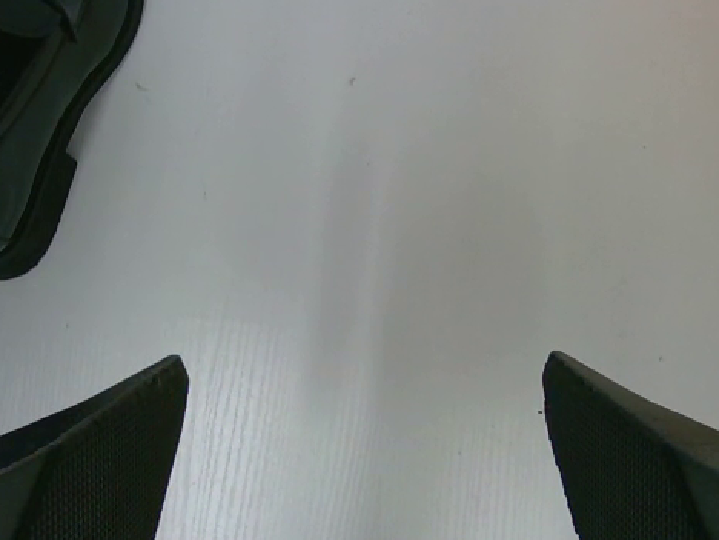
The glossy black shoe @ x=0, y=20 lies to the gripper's left.
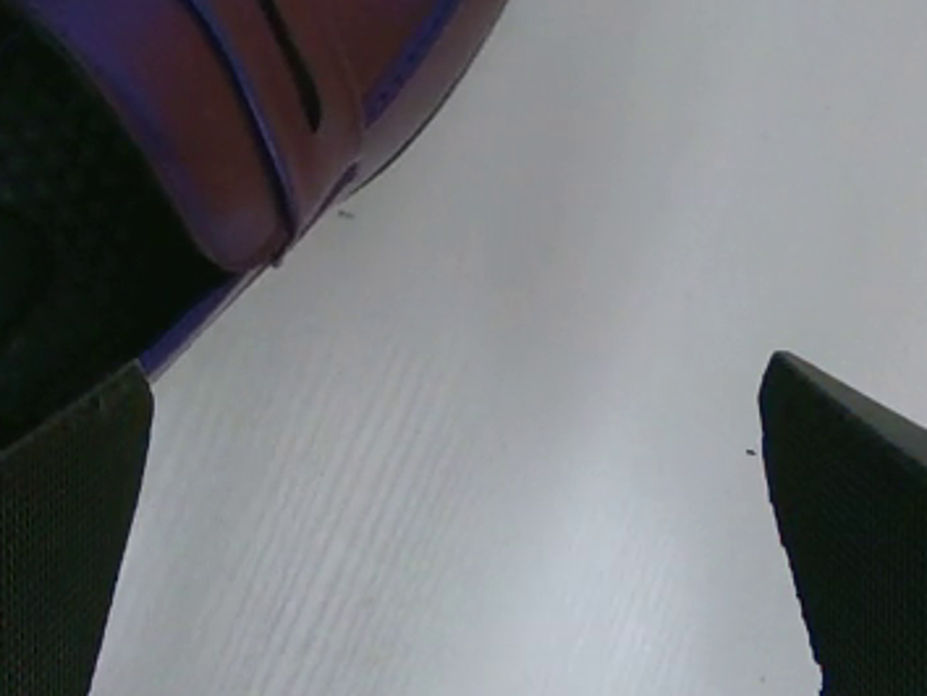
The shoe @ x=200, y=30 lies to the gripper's left.
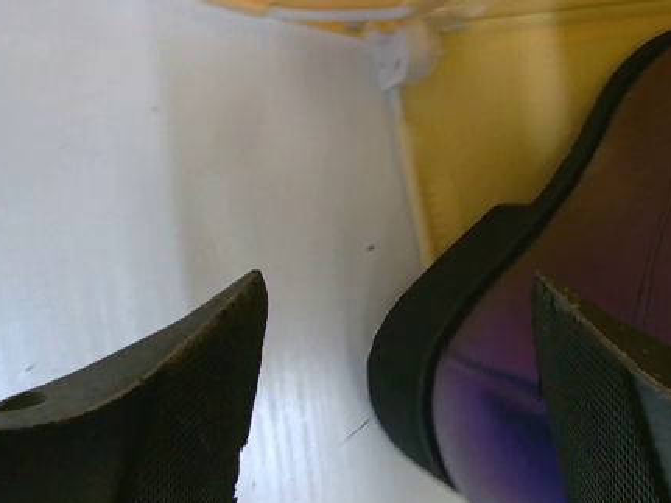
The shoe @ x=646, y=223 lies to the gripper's right.
